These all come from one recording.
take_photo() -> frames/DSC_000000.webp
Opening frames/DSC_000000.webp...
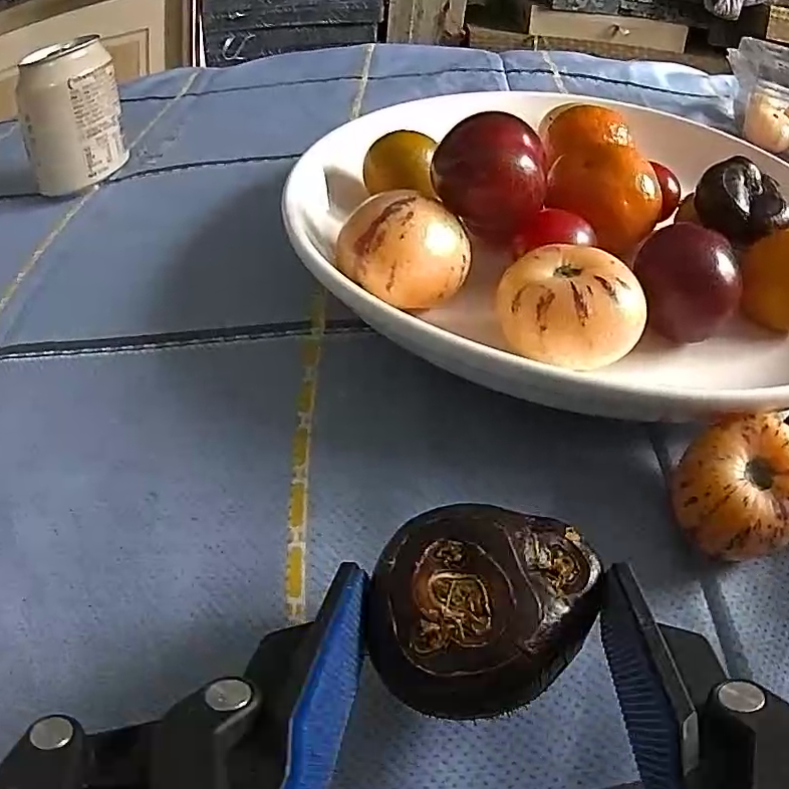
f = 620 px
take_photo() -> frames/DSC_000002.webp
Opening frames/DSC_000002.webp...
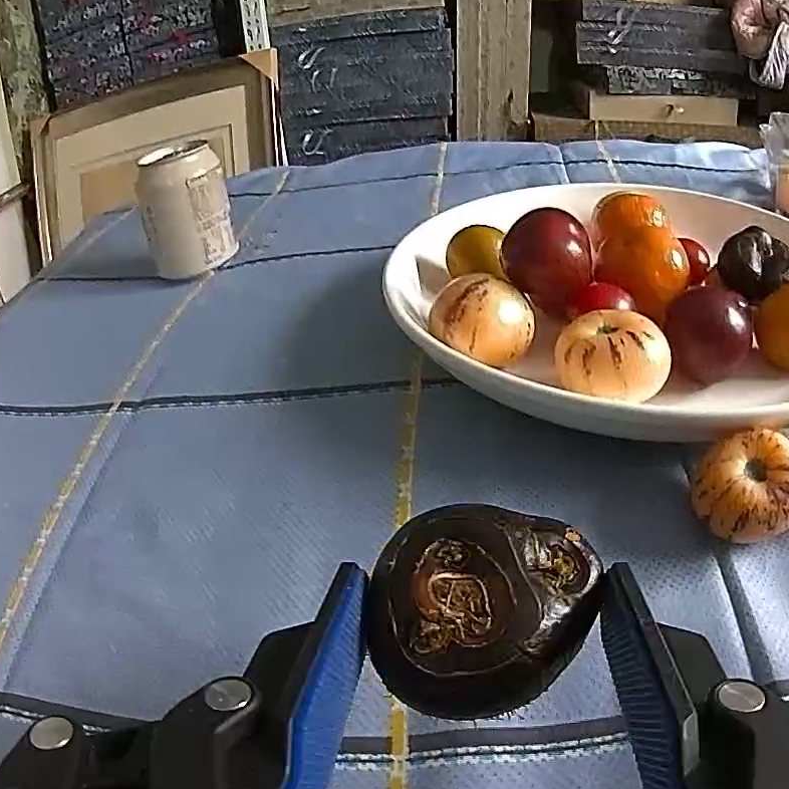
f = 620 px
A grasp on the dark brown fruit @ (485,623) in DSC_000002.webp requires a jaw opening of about 4.3 centimeters.
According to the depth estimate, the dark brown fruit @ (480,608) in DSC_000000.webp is 10.9 centimeters from the camera.
